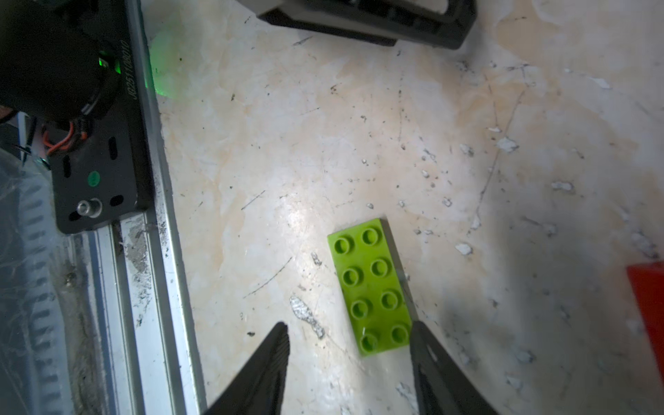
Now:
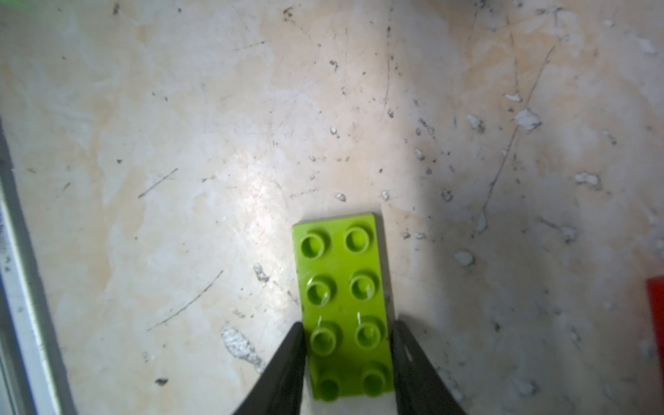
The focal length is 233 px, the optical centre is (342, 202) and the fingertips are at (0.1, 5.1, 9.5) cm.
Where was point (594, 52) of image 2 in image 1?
[557, 92]
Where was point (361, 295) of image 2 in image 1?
[379, 273]
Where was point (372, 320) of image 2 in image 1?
[391, 290]
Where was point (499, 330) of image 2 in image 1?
[496, 306]
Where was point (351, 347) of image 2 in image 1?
[379, 311]
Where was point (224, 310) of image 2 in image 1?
[292, 284]
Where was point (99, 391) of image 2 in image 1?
[213, 338]
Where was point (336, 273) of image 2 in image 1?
[361, 263]
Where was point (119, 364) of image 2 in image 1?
[225, 320]
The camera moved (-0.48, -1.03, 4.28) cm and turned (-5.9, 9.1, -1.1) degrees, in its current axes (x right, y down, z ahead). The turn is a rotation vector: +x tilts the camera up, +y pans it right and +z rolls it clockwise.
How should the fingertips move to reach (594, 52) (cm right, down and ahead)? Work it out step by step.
Same point in image 1: (557, 92)
Lens distortion: small
With the camera's turn undone = (557, 92) rotated by (5.9, -9.1, 1.1) degrees = (507, 81)
Shift in x = 507 - 594 = -87 px
Pixels from centre = 507 - 342 = 165 px
Depth = (focal length × move right - pixels from centre × move ahead) / shift = (233 × (-0.48) - 165 × 4.28) / (-87) = (-111.84 - 706.2) / (-87) = -818.04 / (-87) = 9.4 cm
Right of the camera ≈ 10.2 cm
Down from the camera ≈ -5.7 cm
Offset = (right, down, depth) - fingertips = (10.2, -5.7, 9.4) - (0.1, 5.1, 9.5) = (10.1, -10.8, -0.1) cm
Would the fingertips close on that exact spot? no
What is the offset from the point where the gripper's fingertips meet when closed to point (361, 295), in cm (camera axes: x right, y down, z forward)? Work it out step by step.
Same point in image 1: (379, 273)
Lens distortion: small
With the camera's turn undone = (379, 273) rotated by (5.9, -9.1, 1.1) degrees = (340, 247)
Shift in y = 247 - 295 = -48 px
Pixels from centre = 247 - 202 = 45 px
Depth = (focal length × move down - pixels from centre × move ahead) / shift = (233 × (-1.03) - 45 × 4.28) / (-48) = (-239.99 - 192.6) / (-48) = -432.59 / (-48) = 9.0 cm
Right of the camera ≈ 0.8 cm
Down from the camera ≈ 3.4 cm
Offset = (right, down, depth) - fingertips = (0.8, 3.4, 9.0) - (0.1, 5.1, 9.5) = (0.7, -1.7, -0.5) cm
Would the fingertips close on that exact spot? maybe
